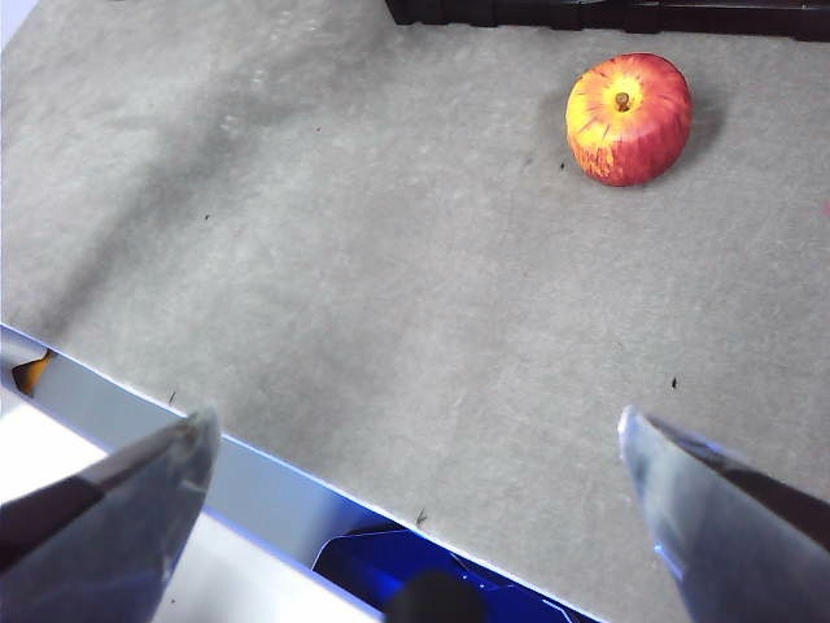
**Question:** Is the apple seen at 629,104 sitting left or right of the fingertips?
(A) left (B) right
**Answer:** (B) right

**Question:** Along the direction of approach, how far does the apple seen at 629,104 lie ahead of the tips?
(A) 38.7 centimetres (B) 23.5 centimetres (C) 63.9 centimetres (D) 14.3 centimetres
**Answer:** (B) 23.5 centimetres

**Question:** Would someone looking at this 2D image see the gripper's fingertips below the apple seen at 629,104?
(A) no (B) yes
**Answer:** (B) yes

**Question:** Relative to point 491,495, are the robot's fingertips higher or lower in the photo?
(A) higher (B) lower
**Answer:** (A) higher

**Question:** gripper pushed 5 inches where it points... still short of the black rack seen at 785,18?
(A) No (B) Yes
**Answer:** (B) Yes

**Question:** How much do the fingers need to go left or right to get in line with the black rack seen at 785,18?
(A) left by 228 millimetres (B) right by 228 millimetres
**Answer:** (B) right by 228 millimetres

